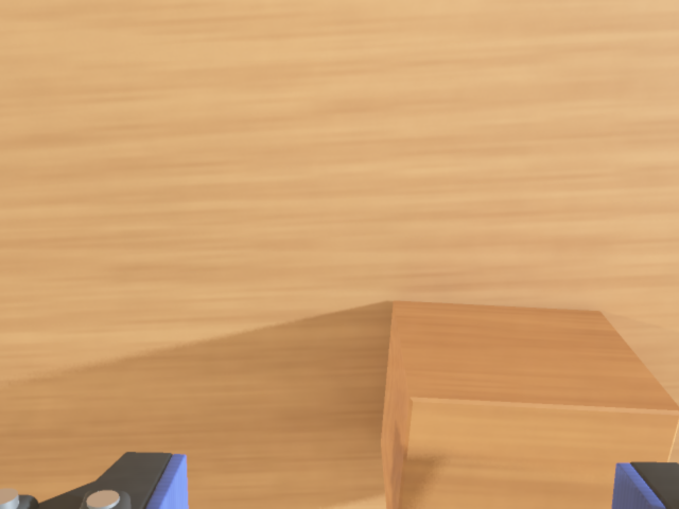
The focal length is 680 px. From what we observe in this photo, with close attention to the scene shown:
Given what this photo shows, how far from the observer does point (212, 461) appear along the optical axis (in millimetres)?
191

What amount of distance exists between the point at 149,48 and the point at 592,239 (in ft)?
0.374

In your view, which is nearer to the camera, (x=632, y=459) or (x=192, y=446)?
(x=632, y=459)

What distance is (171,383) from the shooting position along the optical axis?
18.2cm

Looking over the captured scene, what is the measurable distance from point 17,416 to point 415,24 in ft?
0.482

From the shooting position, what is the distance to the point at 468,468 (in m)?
0.136

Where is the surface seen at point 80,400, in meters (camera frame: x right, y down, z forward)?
(-0.071, 0.040, 0.184)

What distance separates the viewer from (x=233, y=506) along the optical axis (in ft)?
0.645

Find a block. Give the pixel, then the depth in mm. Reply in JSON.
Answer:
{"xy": [515, 408], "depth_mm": 131}

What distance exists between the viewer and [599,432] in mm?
133

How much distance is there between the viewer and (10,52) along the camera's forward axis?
15.2cm

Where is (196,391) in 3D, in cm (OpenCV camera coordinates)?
(-3.9, 3.7, 18.3)

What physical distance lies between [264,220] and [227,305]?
1.00 inches

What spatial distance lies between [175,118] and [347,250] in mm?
52

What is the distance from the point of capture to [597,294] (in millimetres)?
172

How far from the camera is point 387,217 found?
0.543 feet
